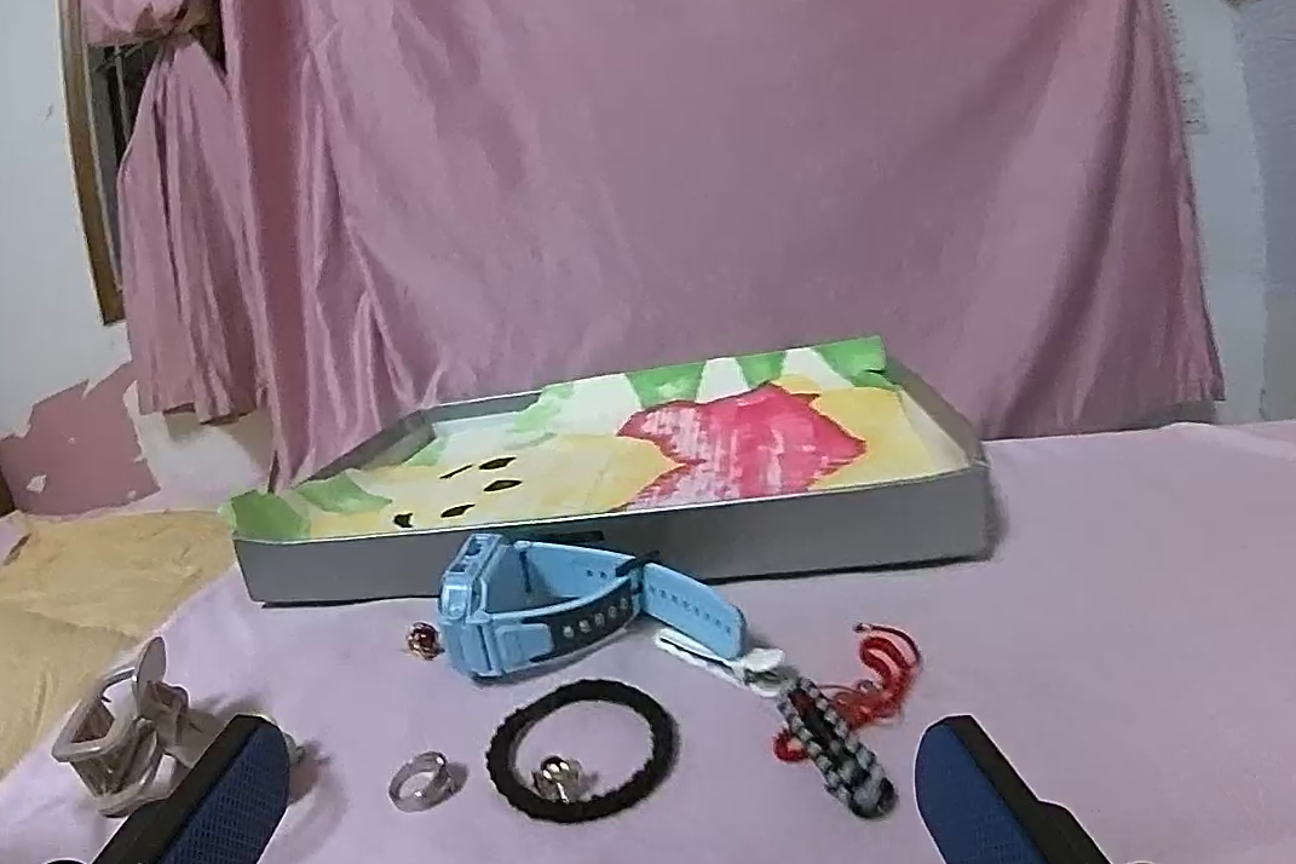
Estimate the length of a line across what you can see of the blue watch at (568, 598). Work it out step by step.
True span: about 9.0 cm
Edges: (438, 610), (708, 587)
Span in pixels = sqrt((708 - 438)^2 + (610 - 587)^2) = 271 px
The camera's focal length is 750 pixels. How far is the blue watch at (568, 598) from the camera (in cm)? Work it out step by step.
Depth = focal length * true span / span in pixels = 750 * 9.0 / 271 = 24.9 cm
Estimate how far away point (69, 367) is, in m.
1.691
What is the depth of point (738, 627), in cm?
22.8
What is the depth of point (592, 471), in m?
0.441
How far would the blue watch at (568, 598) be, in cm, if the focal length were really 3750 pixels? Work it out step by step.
Depth = focal length * true span / span in pixels = 3750 * 9.0 / 271 = 124.5 cm
